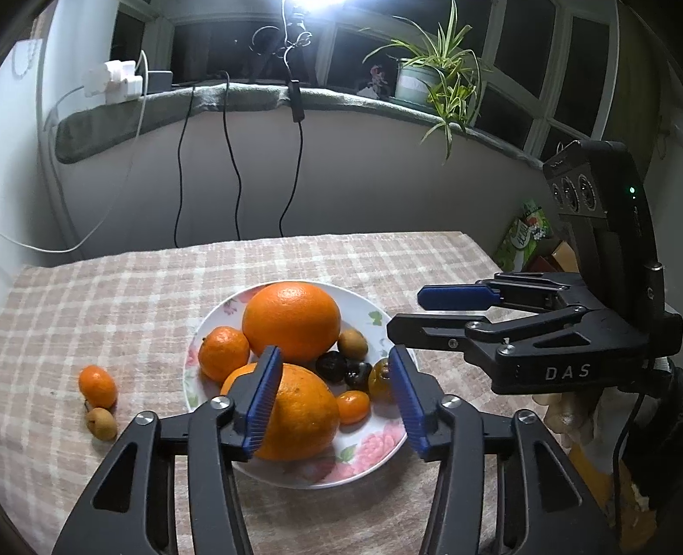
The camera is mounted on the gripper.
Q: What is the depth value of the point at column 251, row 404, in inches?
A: Approximately 3.0 in
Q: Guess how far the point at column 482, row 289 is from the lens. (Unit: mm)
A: Approximately 160 mm
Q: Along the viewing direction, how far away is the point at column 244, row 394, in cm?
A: Approximately 8.0 cm
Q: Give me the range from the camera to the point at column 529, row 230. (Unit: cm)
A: Approximately 66.1 cm
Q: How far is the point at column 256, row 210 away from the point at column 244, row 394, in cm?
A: Approximately 41.8 cm
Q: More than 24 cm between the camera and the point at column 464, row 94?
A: Yes
